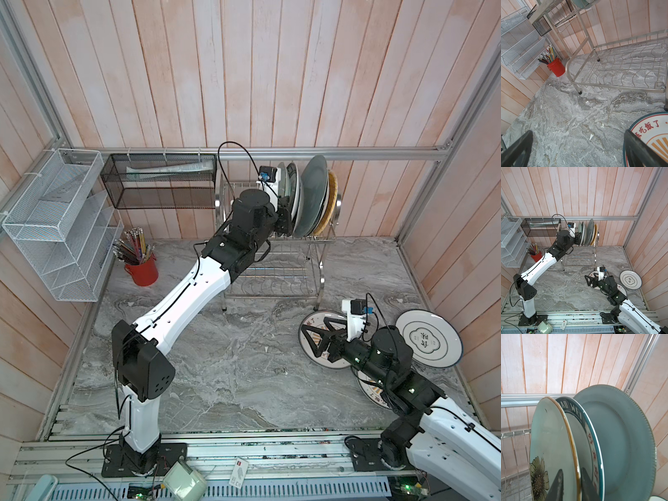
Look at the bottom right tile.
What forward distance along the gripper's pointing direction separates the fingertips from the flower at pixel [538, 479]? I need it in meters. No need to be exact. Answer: 0.05 m from the fingertips.
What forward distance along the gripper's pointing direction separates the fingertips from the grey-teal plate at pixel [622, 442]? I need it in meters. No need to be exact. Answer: 0.05 m from the fingertips.
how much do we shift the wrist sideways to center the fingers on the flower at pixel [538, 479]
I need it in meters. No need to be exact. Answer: Close to 0.06 m to the left.
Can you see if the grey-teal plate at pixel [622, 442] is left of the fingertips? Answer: No.
